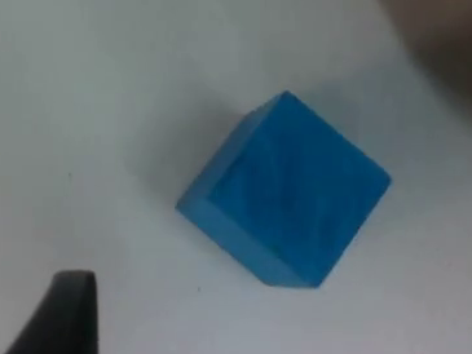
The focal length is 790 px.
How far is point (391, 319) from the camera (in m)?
0.32
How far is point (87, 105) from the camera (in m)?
0.32
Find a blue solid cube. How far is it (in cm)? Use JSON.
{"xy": [287, 189], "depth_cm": 27.7}
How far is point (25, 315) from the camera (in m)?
0.30
